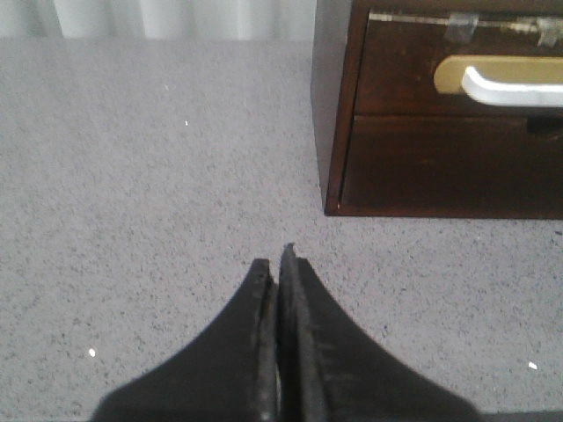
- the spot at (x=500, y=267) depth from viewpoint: 375 mm
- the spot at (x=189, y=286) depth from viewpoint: 356 mm
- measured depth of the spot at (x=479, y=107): 337 mm
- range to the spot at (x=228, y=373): 64 mm
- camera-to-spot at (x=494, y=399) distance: 292 mm
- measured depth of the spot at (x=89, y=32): 741 mm
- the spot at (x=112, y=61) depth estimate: 671 mm
